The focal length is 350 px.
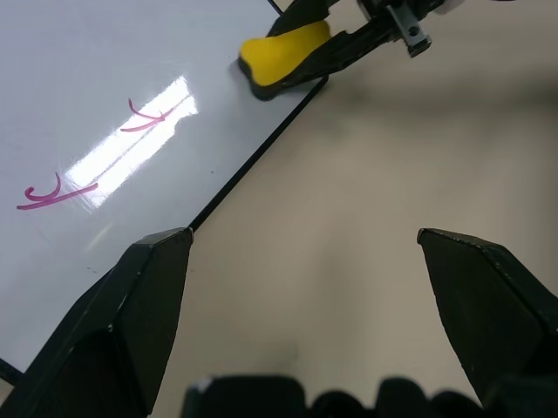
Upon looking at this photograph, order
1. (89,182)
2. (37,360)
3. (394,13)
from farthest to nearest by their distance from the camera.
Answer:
(394,13) > (89,182) > (37,360)

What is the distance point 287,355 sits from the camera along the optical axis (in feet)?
0.492

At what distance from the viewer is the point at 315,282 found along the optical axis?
0.174 meters

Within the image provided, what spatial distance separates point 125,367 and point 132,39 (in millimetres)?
192

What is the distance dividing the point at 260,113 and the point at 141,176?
9.3 centimetres

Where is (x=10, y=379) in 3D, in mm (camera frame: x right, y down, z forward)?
(-105, 66, 132)

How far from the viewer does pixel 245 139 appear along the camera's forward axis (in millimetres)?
221

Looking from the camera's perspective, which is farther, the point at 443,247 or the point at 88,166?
the point at 88,166

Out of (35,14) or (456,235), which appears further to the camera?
(35,14)

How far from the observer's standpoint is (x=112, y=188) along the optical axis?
0.557 ft

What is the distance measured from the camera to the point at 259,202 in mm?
205

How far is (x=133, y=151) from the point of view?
0.180 m

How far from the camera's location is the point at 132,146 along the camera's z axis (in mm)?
180

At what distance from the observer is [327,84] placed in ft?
0.908

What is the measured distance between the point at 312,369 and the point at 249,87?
7.03 inches

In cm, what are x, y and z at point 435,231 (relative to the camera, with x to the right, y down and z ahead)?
(4.4, 0.6, 9.7)

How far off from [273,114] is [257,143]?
2.9 cm

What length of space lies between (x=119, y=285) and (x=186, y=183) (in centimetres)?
13.2

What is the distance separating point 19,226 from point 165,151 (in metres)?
0.076

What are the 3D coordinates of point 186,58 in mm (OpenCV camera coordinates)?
(-58, -94, 212)

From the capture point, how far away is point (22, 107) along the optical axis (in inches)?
6.14

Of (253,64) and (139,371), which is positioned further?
(253,64)

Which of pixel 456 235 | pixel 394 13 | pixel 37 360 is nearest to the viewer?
pixel 37 360
